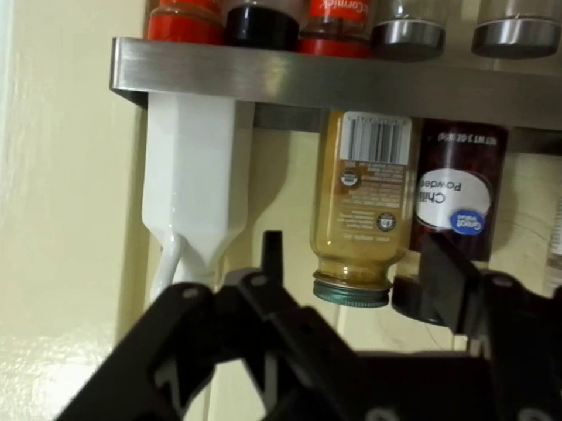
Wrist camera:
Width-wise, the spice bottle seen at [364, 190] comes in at 0.049 m.
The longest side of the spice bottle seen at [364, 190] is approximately 0.098 m.
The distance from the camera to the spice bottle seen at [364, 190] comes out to 0.216 m.
